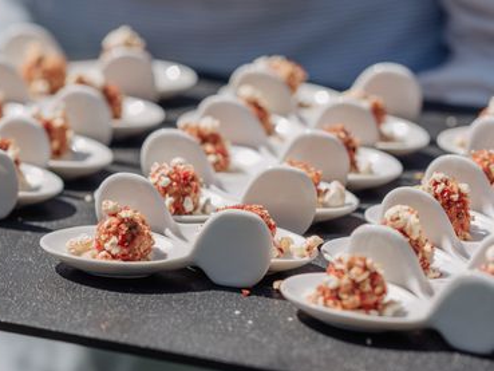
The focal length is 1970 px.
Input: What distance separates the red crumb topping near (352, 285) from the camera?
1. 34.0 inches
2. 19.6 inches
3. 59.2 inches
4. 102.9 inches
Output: 1.
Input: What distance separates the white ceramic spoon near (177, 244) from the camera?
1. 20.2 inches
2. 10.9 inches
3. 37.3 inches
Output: 3.
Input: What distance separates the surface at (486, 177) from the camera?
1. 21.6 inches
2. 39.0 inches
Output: 2.
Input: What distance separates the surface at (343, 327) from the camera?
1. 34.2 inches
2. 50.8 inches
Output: 1.
